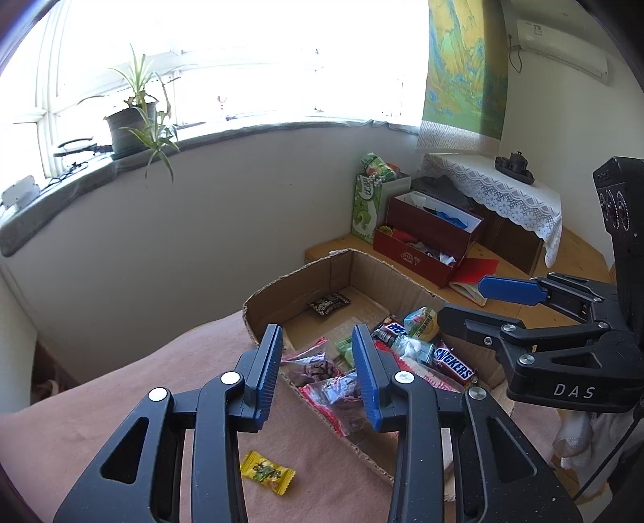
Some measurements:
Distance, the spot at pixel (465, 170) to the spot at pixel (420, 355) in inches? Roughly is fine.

~39 in

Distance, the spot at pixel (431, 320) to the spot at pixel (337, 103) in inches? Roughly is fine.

~66 in

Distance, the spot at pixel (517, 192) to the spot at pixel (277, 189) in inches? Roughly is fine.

~35 in

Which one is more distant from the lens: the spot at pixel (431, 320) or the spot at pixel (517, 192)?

the spot at pixel (517, 192)

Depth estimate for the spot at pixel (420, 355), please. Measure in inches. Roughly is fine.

~9 in

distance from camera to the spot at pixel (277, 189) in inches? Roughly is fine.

~27 in

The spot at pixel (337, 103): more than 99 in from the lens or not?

no

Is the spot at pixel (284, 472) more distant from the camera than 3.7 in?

yes

